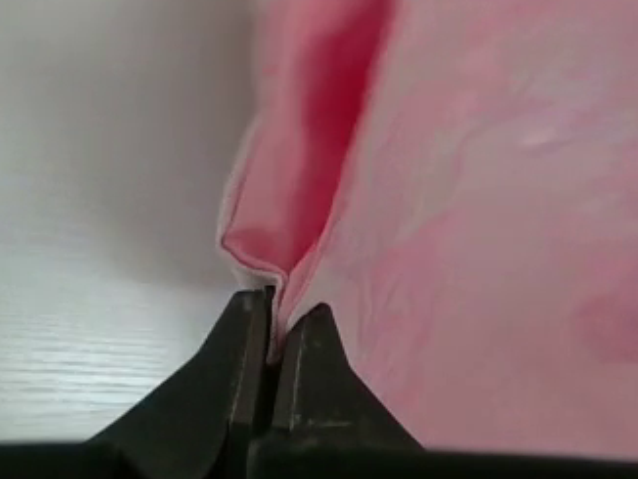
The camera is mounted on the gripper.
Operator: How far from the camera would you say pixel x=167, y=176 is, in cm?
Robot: The camera is 28.3 centimetres from pixel x=167, y=176.
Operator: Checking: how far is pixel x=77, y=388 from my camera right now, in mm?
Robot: The depth is 306 millimetres.
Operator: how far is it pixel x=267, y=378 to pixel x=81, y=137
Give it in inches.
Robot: Close to 7.1 inches.
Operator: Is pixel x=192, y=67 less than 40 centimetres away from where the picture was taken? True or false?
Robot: True
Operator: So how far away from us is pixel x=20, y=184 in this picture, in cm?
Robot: Its depth is about 25.4 centimetres.
